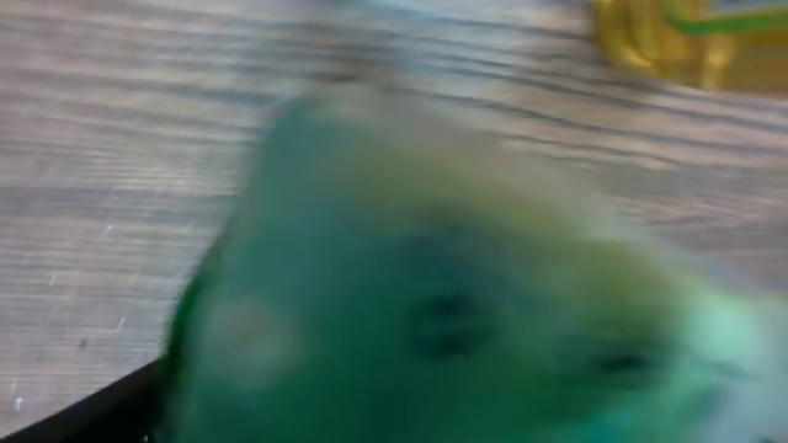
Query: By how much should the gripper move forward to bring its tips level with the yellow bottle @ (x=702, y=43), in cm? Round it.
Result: 3
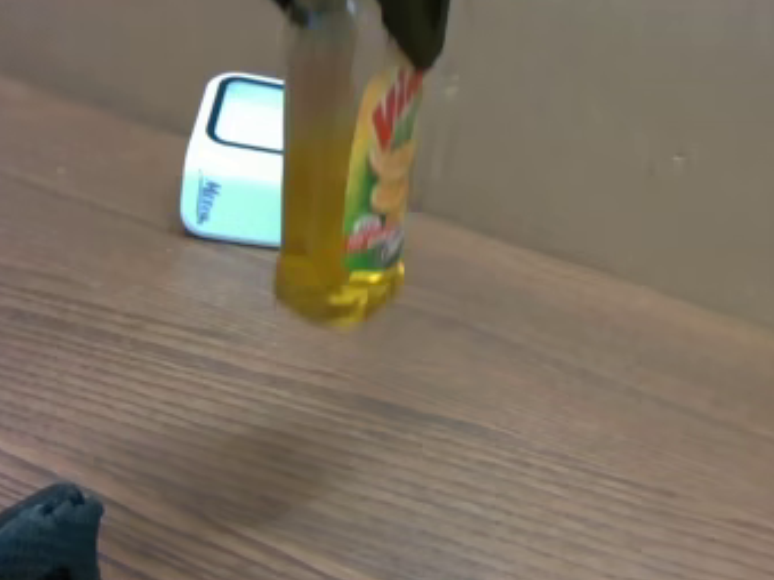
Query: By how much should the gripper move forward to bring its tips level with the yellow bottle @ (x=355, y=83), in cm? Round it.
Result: 17
